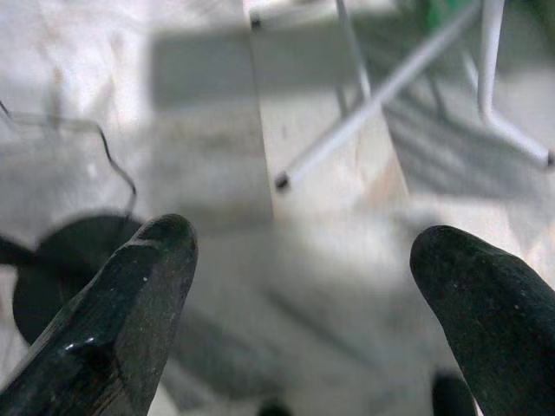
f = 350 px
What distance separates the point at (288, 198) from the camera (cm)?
75.2
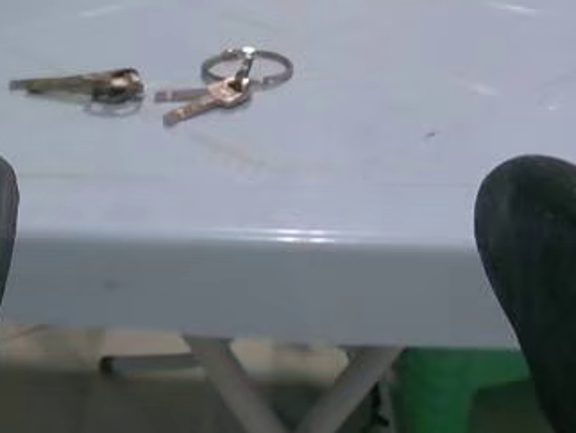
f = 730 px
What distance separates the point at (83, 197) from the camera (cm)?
24.8
